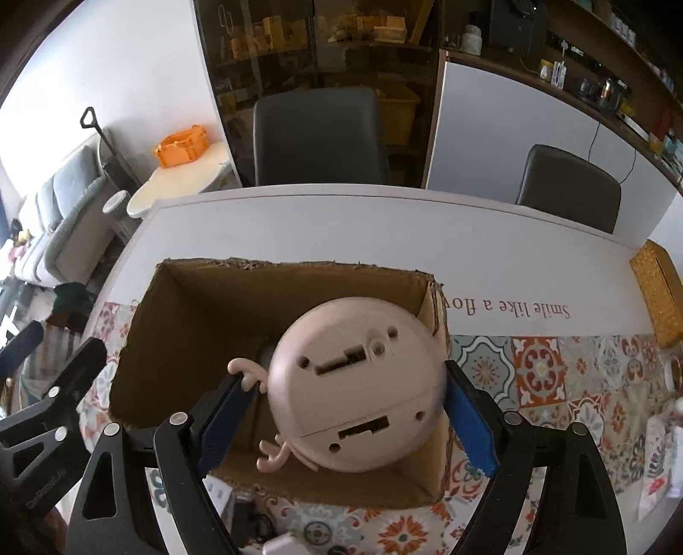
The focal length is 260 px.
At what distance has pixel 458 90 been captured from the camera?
1.902 feet

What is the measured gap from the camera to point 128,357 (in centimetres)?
15.0

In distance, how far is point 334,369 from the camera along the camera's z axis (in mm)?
89

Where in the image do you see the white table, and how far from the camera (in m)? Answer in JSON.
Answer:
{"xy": [384, 231], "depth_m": 0.408}

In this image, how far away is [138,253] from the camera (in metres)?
0.420

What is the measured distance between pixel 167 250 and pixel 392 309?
0.487 meters

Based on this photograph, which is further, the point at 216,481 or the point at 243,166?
the point at 243,166

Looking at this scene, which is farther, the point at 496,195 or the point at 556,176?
the point at 496,195

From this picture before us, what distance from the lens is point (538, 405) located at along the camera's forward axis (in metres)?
0.248

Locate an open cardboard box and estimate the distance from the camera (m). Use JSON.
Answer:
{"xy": [205, 308], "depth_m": 0.249}

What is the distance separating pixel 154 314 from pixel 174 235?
1.096 feet

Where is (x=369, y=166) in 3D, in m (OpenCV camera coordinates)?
(0.071, -0.377, 0.711)

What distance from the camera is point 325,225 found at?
420 mm

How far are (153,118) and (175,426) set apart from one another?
185.6 cm

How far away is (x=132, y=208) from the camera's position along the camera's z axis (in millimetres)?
952

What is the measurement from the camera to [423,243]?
392mm

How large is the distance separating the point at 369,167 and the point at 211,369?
67.7 centimetres

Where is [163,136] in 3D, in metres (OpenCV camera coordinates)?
(-1.148, -0.993, 1.135)

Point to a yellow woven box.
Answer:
(658, 290)

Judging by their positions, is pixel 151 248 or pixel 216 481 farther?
pixel 151 248
